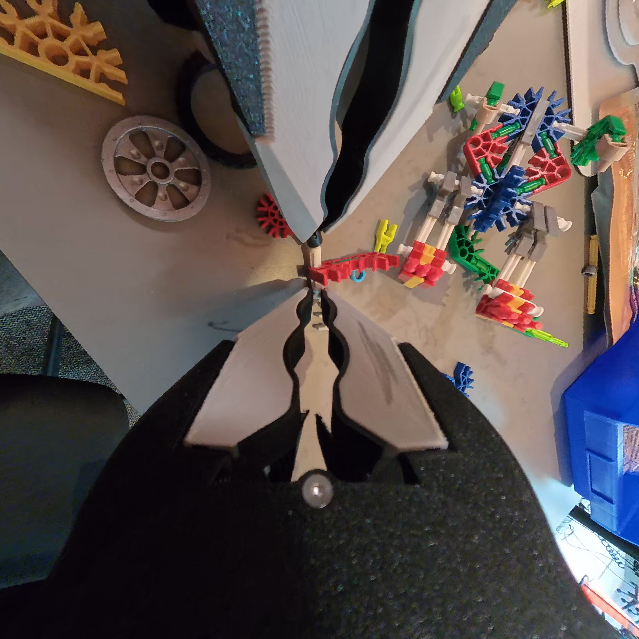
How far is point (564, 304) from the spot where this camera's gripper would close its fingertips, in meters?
0.279

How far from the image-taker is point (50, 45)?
3.61 inches

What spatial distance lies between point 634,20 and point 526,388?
12.49 inches

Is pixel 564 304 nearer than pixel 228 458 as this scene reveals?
No

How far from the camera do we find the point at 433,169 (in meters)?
0.175

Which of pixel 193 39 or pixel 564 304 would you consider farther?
pixel 564 304

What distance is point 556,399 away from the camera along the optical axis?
309 millimetres

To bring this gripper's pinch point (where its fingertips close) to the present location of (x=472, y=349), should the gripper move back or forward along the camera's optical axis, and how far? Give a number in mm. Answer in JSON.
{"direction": "forward", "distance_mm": 75}

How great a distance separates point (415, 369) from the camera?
0.084 meters

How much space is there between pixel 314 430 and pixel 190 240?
13.3 cm

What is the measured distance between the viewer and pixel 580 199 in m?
0.251

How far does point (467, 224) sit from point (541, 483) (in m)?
0.350

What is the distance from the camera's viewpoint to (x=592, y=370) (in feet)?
1.037

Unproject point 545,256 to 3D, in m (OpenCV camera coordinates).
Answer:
(0.207, -0.058, 0.246)

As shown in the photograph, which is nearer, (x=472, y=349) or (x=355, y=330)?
(x=355, y=330)

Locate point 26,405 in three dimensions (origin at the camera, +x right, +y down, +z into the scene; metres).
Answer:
(-0.530, 0.155, 0.484)

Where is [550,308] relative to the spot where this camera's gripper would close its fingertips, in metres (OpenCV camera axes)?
(0.228, 0.003, 0.113)

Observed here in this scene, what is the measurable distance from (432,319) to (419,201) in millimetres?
83

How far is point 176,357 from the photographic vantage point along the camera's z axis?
13.2cm

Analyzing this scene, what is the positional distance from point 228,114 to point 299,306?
0.304 feet

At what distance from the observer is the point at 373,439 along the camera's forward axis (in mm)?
66

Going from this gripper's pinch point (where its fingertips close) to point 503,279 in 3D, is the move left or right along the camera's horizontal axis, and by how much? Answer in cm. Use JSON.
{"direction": "right", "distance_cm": 10.9}

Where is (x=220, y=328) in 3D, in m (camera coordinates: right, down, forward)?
(-0.051, 0.005, 0.139)

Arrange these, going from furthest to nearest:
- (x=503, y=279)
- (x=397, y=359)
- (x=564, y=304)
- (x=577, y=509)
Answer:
(x=577, y=509) → (x=564, y=304) → (x=503, y=279) → (x=397, y=359)

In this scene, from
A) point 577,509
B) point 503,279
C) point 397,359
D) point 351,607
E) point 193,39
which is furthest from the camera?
point 577,509

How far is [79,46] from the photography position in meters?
0.096

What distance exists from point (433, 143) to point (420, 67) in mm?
118
